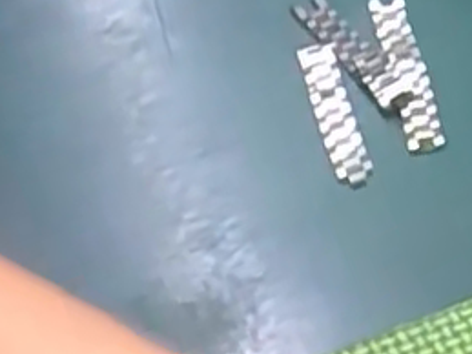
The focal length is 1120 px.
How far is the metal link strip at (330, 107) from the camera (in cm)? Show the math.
Edge pixels: (311, 44), (358, 187)
True span ≈ 5.2 cm
Apparent span = √((358 - 311)² + (187 - 44)²) = 151 px
Distance = focal length × true span / apparent span = 1120 × 5.2 / 151 = 38.6 cm
